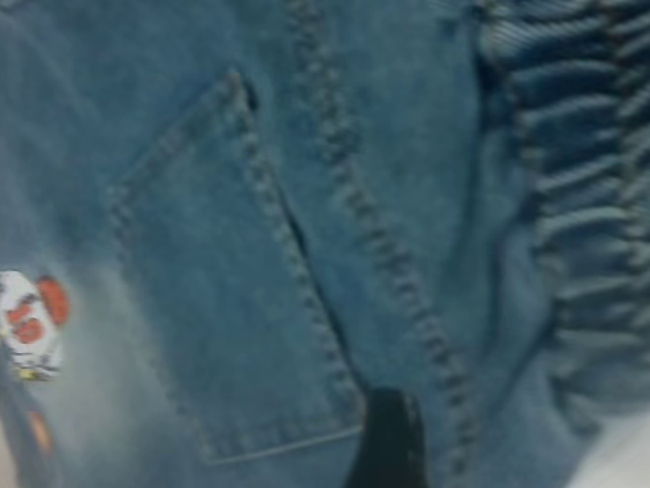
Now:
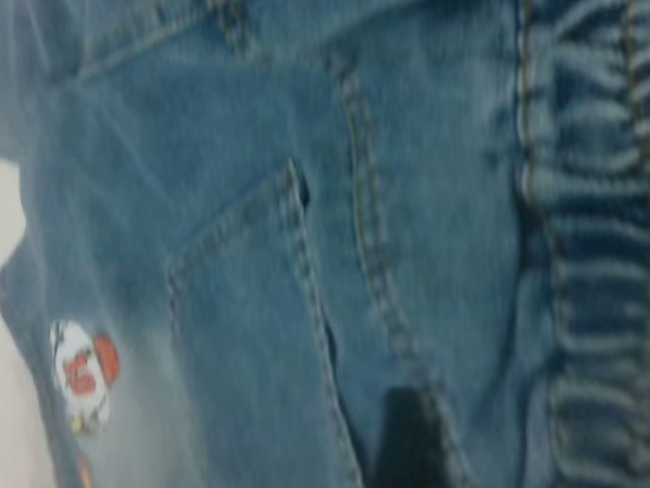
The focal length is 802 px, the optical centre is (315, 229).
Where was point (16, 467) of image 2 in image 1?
out of view
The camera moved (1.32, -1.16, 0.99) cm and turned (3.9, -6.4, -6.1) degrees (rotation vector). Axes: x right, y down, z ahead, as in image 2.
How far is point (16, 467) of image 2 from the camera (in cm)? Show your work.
Match in image 1: out of view, so can't triangulate
Depth ≈ 66.6 cm
